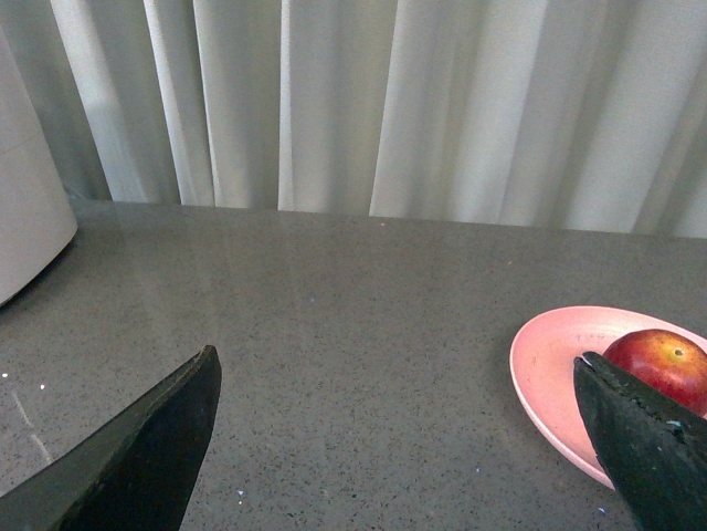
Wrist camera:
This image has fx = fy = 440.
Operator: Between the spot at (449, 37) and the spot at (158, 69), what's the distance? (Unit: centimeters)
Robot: 40.9 cm
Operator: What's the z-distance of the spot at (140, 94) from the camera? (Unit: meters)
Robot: 0.689 m
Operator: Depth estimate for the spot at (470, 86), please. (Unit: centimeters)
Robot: 61.7 cm
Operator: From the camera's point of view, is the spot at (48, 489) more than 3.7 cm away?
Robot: yes
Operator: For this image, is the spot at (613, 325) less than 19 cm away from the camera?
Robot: no
